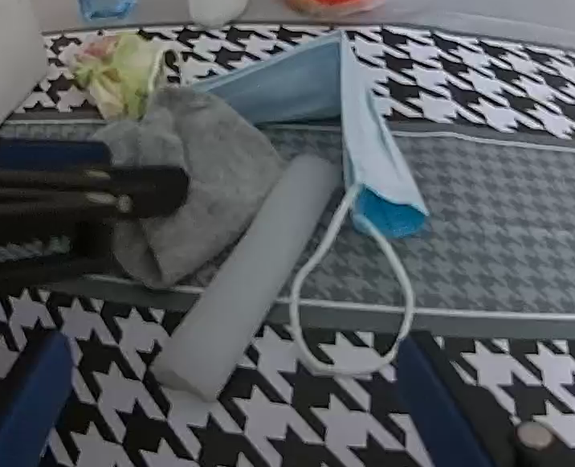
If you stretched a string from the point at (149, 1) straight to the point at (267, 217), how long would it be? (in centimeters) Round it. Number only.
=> 30
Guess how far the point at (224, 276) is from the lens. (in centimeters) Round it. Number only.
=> 17
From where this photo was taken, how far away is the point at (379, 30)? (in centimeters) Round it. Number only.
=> 32
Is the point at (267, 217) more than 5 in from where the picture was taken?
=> Yep
